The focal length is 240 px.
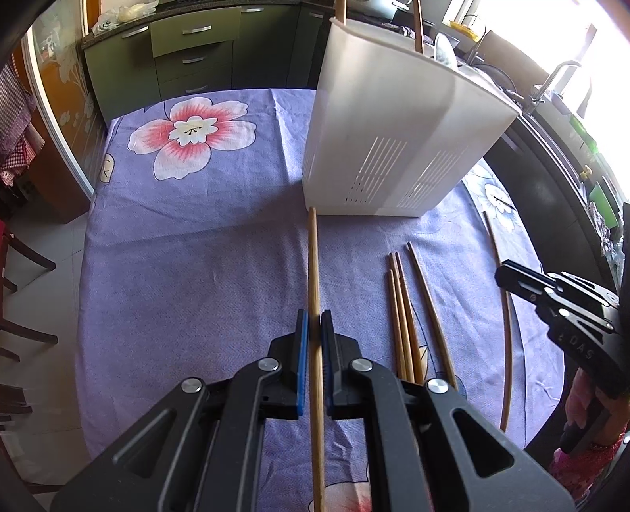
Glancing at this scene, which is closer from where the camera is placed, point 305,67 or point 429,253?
point 429,253

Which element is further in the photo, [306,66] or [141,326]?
[306,66]

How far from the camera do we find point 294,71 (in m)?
1.276

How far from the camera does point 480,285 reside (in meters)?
0.224

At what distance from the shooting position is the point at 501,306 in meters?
0.218

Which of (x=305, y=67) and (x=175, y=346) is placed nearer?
(x=175, y=346)

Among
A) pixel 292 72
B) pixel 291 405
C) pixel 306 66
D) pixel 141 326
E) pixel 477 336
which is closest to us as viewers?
pixel 291 405

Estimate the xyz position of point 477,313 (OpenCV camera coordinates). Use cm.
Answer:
(16.9, 5.9, 20.7)

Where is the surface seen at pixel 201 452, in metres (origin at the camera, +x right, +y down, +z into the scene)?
(-0.033, 0.057, 0.048)

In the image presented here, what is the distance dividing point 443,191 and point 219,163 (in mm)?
219

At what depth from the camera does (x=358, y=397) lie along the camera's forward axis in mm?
69

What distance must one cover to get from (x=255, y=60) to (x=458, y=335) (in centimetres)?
168.1

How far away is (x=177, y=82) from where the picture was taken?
1.001 m

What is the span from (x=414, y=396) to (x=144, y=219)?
235 millimetres

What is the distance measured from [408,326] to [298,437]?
0.400ft

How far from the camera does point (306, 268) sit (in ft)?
0.631

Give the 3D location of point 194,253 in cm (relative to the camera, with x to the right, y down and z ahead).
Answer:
(-9.6, -0.3, 17.9)

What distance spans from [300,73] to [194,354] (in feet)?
5.362

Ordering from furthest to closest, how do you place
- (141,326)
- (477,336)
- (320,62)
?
(320,62) → (477,336) → (141,326)

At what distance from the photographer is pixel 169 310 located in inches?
6.11

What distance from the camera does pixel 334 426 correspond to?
0.467ft

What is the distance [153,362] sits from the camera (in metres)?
0.136

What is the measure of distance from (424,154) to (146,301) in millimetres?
234
